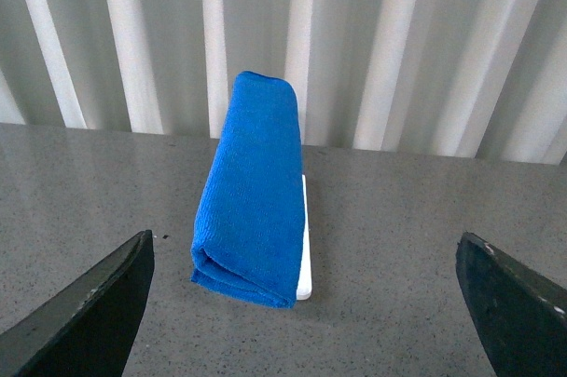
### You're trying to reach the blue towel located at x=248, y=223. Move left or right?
Left

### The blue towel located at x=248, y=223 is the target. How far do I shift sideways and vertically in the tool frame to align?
Left by 2.5 cm and down by 12.4 cm

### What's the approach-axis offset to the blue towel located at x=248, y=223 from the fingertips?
16.6 cm

